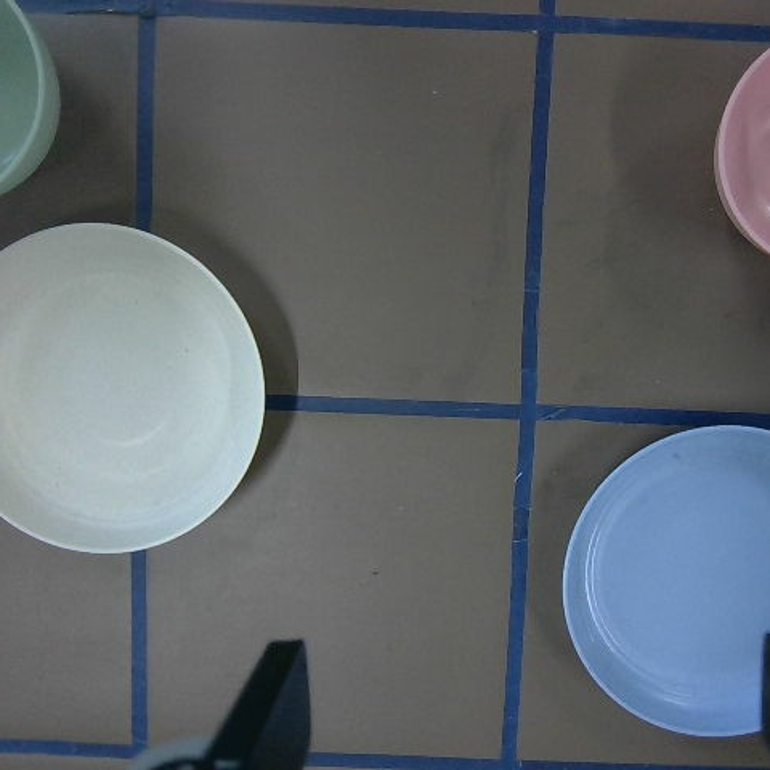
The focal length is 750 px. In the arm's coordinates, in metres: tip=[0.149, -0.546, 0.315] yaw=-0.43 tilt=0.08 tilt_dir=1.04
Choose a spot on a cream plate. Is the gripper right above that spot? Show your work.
Cream plate: pixel (108, 387)
Spot straight below the gripper: (491, 461)
Error right in the image ≈ -0.241 m
Error up in the image ≈ 0.055 m
Image right, in the arm's axes = (cos(yaw), sin(yaw)) = (cos(-0.43), sin(-0.43)) = (0.909, -0.417)
Image up, in the arm's axes = (-sin(yaw), cos(yaw)) = (0.417, 0.909)
Move = error right * image right + error up * image up = -0.241 * (0.909, -0.417) + 0.055 * (0.417, 0.909) = (-0.196, 0.150) m
New position = tip + move = (0.149, -0.546) + (-0.196, 0.150) = (-0.047, -0.396) m
Length of the move = sqrt((-0.196)^2 + 0.150^2) = 0.247 m
Lined up (within 0.02 m)? 0.247 >= 0.02, so no
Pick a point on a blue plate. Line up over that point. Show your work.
Blue plate: pixel (722, 579)
Spot straight below the gripper: (491, 461)
Error right in the image ≈ 0.149 m
Error up in the image ≈ -0.082 m
Image right, in the arm's axes = (cos(yaw), sin(yaw)) = (cos(-0.43), sin(-0.43)) = (0.909, -0.417)
Image up, in the arm's axes = (-sin(yaw), cos(yaw)) = (0.417, 0.909)
Move = error right * image right + error up * image up = 0.149 * (0.909, -0.417) + (-0.082) * (0.417, 0.909) = (0.101, -0.137) m
New position = tip + move = (0.149, -0.546) + (0.101, -0.137) = (0.250, -0.683) m
Length of the move = sqrt(0.101^2 + (-0.137)^2) = 0.170 m
Already lined up (within 0.02 m)? 0.170 >= 0.02, so no
